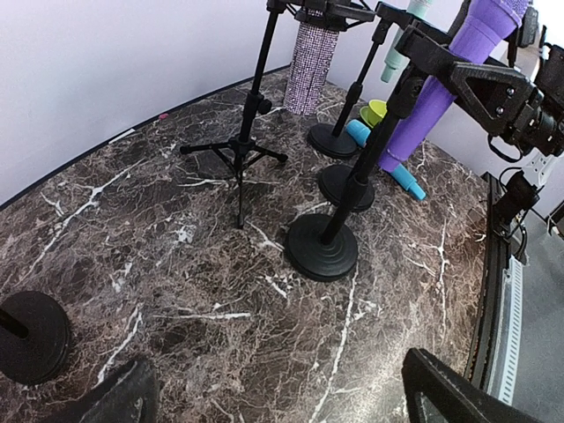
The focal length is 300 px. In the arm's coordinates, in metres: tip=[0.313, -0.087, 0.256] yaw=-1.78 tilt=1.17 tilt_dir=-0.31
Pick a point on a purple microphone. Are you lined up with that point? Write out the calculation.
Purple microphone: at (492, 19)
Where the gripper would land, going straight down: (225, 415)
Offset right in the image ≈ 0.153 m
Offset up in the image ≈ 0.208 m
Image right, in the arm's axes = (cos(yaw), sin(yaw)) = (cos(-1.78), sin(-1.78)) = (-0.208, -0.978)
Image up, in the arm's axes = (-sin(yaw), cos(yaw)) = (0.978, -0.208)
Move = offset right × image right + offset up × image up = 0.153 × (-0.208, -0.978) + 0.208 × (0.978, -0.208) = (0.172, -0.193) m
Target = tip + move = (0.313, -0.087) + (0.172, -0.193) = (0.485, -0.280) m
Distance to move = √(0.172² + (-0.193)²) = 0.259 m
Lined up (within 0.02 m)? 0.259 ≥ 0.02, so no
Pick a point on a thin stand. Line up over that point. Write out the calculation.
Thin stand: at (240, 144)
Where the gripper would land, going straight down: (225, 415)
Offset right in the image ≈ -0.018 m, ignoring height (the point only appears right of the landing spot because of the viewpoint)
Offset up in the image ≈ 0.346 m
Image right, in the arm's axes = (cos(yaw), sin(yaw)) = (cos(-1.78), sin(-1.78)) = (-0.208, -0.978)
Image up, in the arm's axes = (-sin(yaw), cos(yaw)) = (0.978, -0.208)
Move = offset right × image right + offset up × image up = -0.018 × (-0.208, -0.978) + 0.346 × (0.978, -0.208) = (0.342, -0.054) m
Target = tip + move = (0.313, -0.087) + (0.342, -0.054) = (0.655, -0.141) m
Distance to move = √(0.342² + (-0.054)²) = 0.346 m
Lined up already (within 0.02 m)? 0.346 ≥ 0.02, so no
